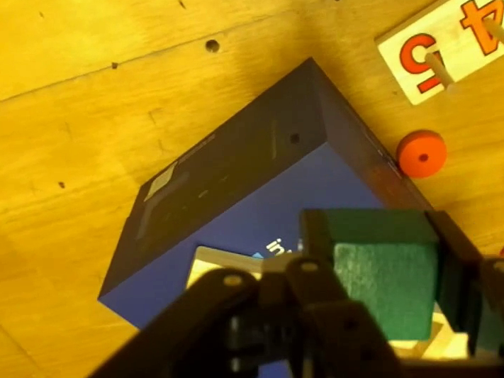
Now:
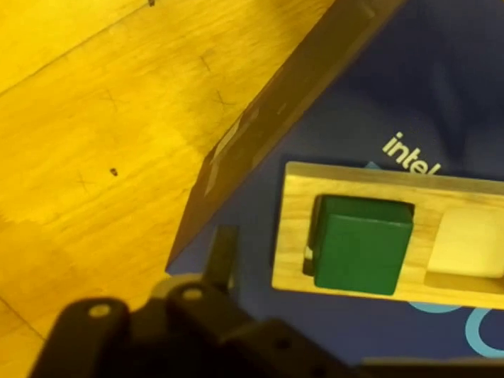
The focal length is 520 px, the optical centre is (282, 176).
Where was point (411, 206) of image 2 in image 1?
hidden
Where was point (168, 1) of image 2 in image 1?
[128, 68]
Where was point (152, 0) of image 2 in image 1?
[115, 64]
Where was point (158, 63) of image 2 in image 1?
[113, 111]
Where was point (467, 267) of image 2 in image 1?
hidden
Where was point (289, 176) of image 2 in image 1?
[197, 259]
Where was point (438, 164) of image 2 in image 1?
hidden
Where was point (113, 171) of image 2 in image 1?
[61, 184]
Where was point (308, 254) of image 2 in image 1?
hidden
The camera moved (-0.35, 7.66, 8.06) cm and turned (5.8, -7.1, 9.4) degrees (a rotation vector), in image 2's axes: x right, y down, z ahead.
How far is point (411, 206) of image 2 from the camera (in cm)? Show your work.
Match in image 1: hidden, so can't triangulate
Depth ≈ 19.8 cm
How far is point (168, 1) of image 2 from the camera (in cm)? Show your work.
Match in image 1: (128, 68)
Lens distortion: small
Corrected for the turn = (128, 68) rotated by (-5.8, 7.1, -9.4) degrees = (187, 144)
Parallax in y = 144 - 1 = 143 px
Pixels from centre = 144 - 176 = -32 px
Depth = (focal length × move down - pixels from centre × move ahead) / parallax = (520 × 7.66 - (-32) × 8.06) / 143 = (3983.2 - (-257.92)) / 143 = 4241.12 / 143 = 29.7 cm
